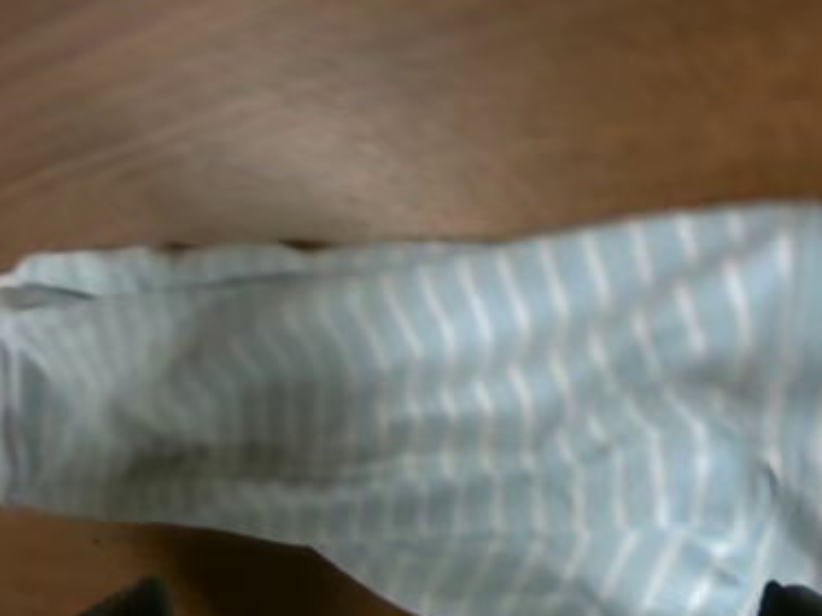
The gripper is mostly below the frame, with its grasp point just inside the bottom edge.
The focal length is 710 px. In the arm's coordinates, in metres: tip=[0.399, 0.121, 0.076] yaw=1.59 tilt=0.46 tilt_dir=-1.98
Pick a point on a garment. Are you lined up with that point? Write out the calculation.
Garment: at (584, 428)
Going straight down, the gripper lands at: (614, 439)
Gap right in the image ≈ -0.008 m
Gap up in the image ≈ 0.001 m
Image right, in the arm's axes = (cos(yaw), sin(yaw)) = (cos(1.59), sin(1.59)) = (-0.019, 1.000)
Image up, in the arm's axes = (-sin(yaw), cos(yaw)) = (-1.000, -0.019)
Move = gap right × image right + gap up × image up = -0.008 × (-0.019, 1.000) + 0.001 × (-1.000, -0.019) = (-0.001, -0.008) m
Goal = tip + move = (0.399, 0.121) + (-0.001, -0.008) = (0.398, 0.113) m
Length of the move = √((-0.001)² + (-0.008)²) = 0.008 m
Lined up (within 0.02 m)? 0.008 < 0.02, so yes
